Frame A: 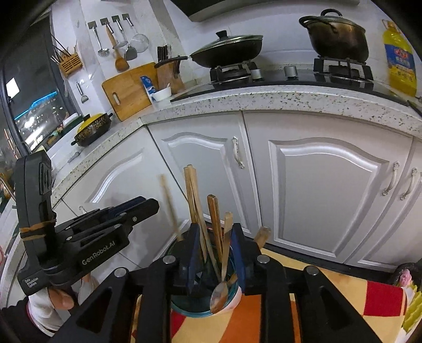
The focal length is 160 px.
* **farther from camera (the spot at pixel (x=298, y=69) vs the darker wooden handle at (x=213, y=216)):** The spot at pixel (x=298, y=69)
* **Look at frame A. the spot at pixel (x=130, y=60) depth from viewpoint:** 27 in
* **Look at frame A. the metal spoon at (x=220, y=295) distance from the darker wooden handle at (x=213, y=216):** 4 in
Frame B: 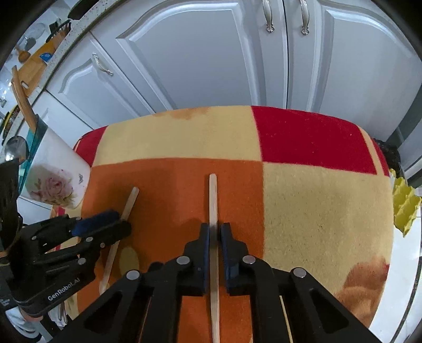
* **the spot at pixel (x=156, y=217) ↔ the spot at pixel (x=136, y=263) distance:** 2 in
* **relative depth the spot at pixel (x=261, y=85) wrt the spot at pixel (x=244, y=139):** 8 in
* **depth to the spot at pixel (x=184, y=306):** 4 in
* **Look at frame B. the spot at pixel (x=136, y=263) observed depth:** 5 in
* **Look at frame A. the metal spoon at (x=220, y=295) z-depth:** 6 in
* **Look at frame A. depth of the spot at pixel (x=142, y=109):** 32 in
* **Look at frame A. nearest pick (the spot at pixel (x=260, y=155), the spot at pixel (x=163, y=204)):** The spot at pixel (x=260, y=155)
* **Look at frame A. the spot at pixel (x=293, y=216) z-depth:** 21 in
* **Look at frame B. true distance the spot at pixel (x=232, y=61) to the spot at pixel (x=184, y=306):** 17 in
